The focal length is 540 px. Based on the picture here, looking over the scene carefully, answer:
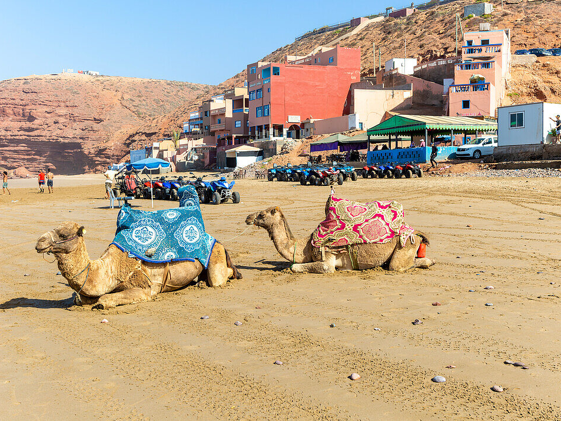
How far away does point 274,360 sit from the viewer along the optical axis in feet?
16.0

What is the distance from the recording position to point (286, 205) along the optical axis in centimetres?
1992

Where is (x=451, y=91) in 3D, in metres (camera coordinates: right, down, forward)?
(17.66, -12.30, 55.42)

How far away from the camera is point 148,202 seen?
1020 inches

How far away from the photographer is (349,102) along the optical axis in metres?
70.7

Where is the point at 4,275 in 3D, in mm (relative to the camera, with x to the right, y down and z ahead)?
(-4690, 1100, 9081)

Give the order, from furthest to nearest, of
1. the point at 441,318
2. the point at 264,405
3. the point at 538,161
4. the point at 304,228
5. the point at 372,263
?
the point at 538,161
the point at 304,228
the point at 372,263
the point at 441,318
the point at 264,405

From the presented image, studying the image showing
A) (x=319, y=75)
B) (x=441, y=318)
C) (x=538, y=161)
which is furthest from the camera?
(x=319, y=75)

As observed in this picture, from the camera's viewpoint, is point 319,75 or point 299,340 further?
point 319,75

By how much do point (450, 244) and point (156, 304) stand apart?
6.23 m

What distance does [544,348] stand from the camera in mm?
4921

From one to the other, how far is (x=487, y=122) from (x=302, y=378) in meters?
40.5

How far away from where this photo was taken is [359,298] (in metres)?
6.89

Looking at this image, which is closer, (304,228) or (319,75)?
(304,228)

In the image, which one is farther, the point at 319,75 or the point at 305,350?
the point at 319,75

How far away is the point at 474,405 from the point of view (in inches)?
152

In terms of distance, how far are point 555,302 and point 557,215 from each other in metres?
8.44

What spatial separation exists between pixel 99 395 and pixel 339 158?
42.3 metres

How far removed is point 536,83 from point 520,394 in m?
67.9

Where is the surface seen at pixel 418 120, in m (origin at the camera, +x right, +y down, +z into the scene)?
(9.35, -6.12, 36.37)

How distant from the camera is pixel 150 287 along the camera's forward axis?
7.07 m

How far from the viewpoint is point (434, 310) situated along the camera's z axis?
247 inches

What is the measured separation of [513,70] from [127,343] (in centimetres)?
6993
